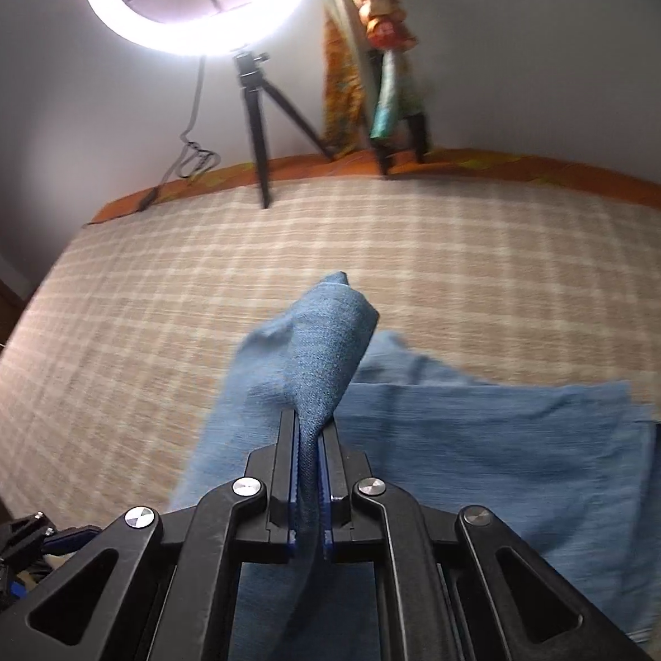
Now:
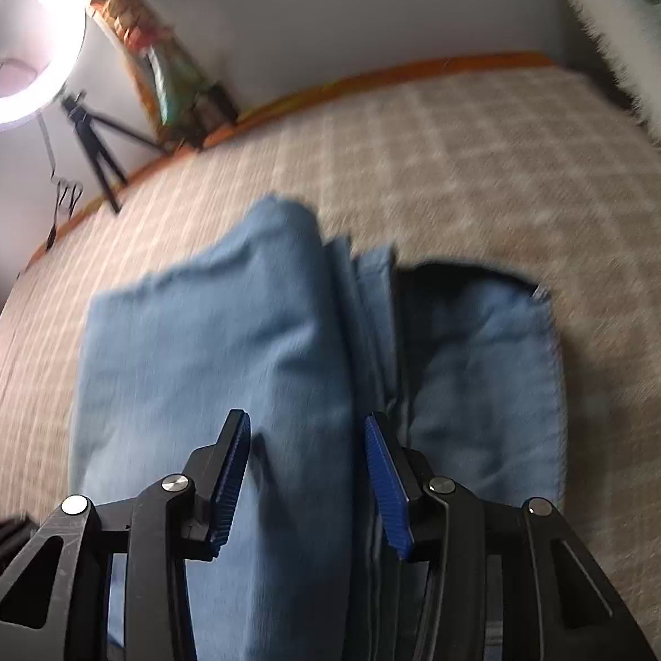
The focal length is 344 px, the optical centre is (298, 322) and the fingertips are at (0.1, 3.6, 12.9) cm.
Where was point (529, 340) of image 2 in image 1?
out of view
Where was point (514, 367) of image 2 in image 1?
out of view
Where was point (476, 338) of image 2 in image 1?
[660, 472]
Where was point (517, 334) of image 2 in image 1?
out of view
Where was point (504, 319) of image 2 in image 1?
out of view
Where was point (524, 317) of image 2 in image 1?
out of view
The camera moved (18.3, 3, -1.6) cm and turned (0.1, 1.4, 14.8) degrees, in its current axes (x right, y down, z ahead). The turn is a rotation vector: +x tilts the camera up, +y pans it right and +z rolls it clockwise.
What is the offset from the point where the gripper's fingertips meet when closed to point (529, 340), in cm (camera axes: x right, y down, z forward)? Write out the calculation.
Match in image 1: out of view, so can't triangulate
Depth by eye: about 11.1 cm
Right of the camera: about 8.9 cm
Down from the camera: about 0.7 cm
Offset = (right, down, depth) - fingertips = (8.9, 0.7, 11.1) - (0.1, 3.6, 12.9) = (8.8, -2.9, -1.8) cm
Between the fingers? no
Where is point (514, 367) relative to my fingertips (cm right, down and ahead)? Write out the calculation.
Match in image 1: out of view, so can't triangulate
Depth by eye: about 11.2 cm
Right of the camera: about 8.3 cm
Down from the camera: about 1.7 cm
Offset = (right, down, depth) - fingertips = (8.3, 1.7, 11.2) - (0.1, 3.6, 12.9) = (8.2, -1.9, -1.7) cm
Between the fingers? no
